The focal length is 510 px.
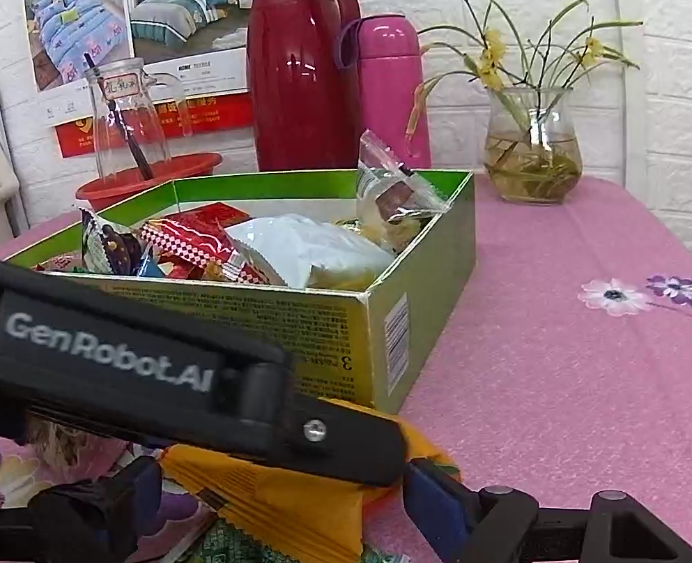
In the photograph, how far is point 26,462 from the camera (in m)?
0.212

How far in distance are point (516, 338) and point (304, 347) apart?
0.137m

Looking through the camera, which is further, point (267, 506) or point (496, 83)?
point (496, 83)

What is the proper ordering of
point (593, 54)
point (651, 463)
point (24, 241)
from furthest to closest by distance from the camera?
point (24, 241) → point (593, 54) → point (651, 463)

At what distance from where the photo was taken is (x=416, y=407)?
0.770 ft

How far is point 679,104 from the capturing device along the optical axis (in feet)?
1.748

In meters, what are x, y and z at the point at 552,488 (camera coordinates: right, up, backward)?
(0.081, -0.076, -0.177)

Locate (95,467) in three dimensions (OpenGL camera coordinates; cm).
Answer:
(-11.1, -8.2, -20.3)

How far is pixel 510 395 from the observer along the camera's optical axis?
234 millimetres

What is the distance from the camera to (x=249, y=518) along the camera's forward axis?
0.425ft

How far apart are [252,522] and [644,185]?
2.097ft

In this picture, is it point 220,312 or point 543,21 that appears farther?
point 543,21

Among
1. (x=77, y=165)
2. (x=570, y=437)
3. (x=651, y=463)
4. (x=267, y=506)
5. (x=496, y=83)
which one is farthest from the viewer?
(x=77, y=165)

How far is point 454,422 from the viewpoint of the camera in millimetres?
221

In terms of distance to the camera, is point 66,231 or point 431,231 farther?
point 66,231

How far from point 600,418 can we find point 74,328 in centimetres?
21.5

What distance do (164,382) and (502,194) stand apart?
1.641 ft

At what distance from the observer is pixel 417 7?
0.571 metres

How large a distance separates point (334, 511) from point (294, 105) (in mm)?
483

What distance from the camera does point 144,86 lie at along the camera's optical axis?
56.3cm

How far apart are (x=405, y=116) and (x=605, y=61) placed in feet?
0.965

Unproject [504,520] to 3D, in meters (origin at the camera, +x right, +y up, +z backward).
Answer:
(0.029, -0.040, -0.081)

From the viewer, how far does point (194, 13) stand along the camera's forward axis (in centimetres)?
60.2
